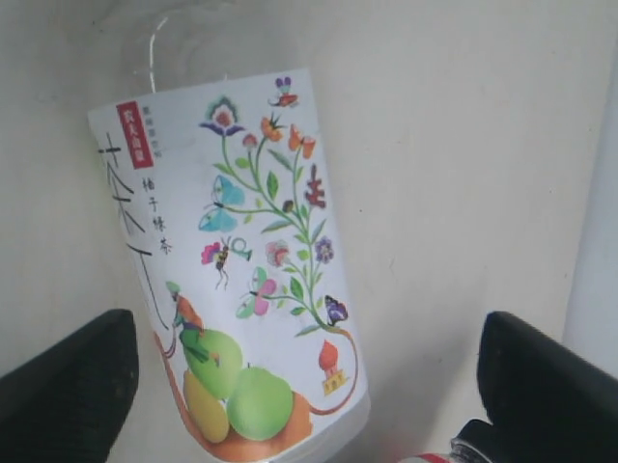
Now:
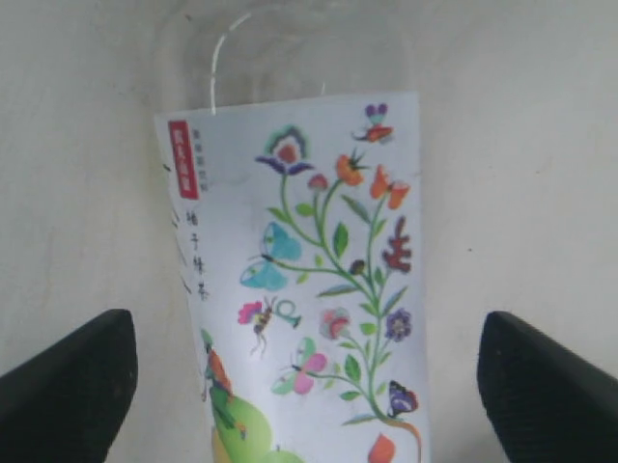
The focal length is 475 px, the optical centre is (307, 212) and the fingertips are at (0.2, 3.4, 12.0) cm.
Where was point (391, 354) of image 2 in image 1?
[322, 274]
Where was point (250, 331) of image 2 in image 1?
[213, 268]
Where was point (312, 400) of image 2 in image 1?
[269, 319]
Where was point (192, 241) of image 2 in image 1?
[151, 204]
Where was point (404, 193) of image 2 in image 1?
[312, 146]
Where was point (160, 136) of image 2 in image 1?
[98, 128]
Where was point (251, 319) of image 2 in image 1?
[212, 258]
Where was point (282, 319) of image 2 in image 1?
[237, 254]
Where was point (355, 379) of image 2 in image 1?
[300, 297]
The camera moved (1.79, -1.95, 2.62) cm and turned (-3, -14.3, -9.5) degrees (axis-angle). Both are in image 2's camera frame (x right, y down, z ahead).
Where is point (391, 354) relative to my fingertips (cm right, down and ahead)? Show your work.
In image 1: (322, 274)
Lens distortion: small
Corrected for the turn = (322, 274) rotated by (3, 14.3, 9.5) degrees = (434, 262)
Shift in y = 262 − 354 = -92 px
Pixels from centre = 262 − 212 = 50 px
Depth = (focal length × move down − pixels from centre × move ahead) / shift = (475 × (-1.95) − 50 × 2.62) / (-92) = (-926.25 − 131) / (-92) = -1057.25 / (-92) = 11.5 cm
Right of the camera = (x − centre x) × depth / focal length = (391 − 307) × 11.5 / 475 = 2.0 cm
Down from the camera = (y − centre y) × depth / focal length = (354 − 212) × 11.5 / 475 = 3.4 cm
Offset = (right, down, depth) − fingertips = (2.0, 3.4, 11.5) − (0.2, 3.4, 12.0) = (1.8, 0.0, -0.5) cm
Between the fingers? yes
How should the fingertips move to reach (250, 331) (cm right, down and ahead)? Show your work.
In image 1: (213, 268)
Lens distortion: small
Corrected for the turn = (213, 268) rotated by (3, 14.3, 9.5) degrees = (327, 236)
Shift in y = 236 − 331 = -95 px
Pixels from centre = 236 − 212 = 24 px
Depth = (focal length × move down − pixels from centre × move ahead) / shift = (475 × (-1.95) − 24 × 2.62) / (-95) = (-926.25 − 62.88) / (-95) = -989.13 / (-95) = 10.4 cm
Right of the camera = (x − centre x) × depth / focal length = (250 − 307) × 10.4 / 475 = -1.2 cm
Down from the camera = (y − centre y) × depth / focal length = (331 − 212) × 10.4 / 475 = 2.6 cm
Offset = (right, down, depth) − fingertips = (-1.2, 2.6, 10.4) − (0.2, 3.4, 12.0) = (-1.4, -0.8, -1.6) cm
Between the fingers? maybe
